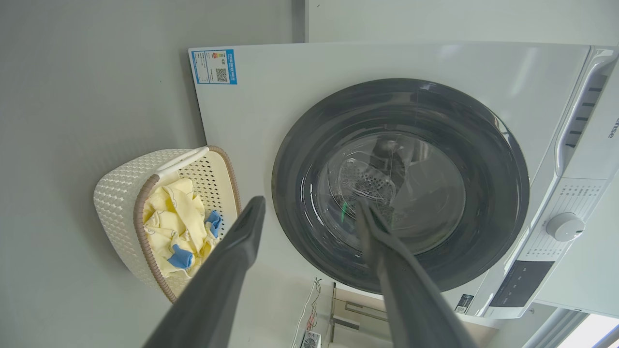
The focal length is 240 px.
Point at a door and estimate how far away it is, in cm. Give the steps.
Location: (300, 159)
Endpoints: (271, 190), (527, 180)
Span in the image = sqrt((527 - 271)**2 + (190 - 180)**2) = 256 px
Actual span ~ 47.4 cm
Depth = focal length * actual span / span in the image = 240 * 47.4 / 256 = 44.4 cm
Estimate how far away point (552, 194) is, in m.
0.407
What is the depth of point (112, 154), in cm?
43.0
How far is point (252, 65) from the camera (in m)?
0.461
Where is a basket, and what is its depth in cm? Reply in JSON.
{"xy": [116, 193], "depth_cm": 32.9}
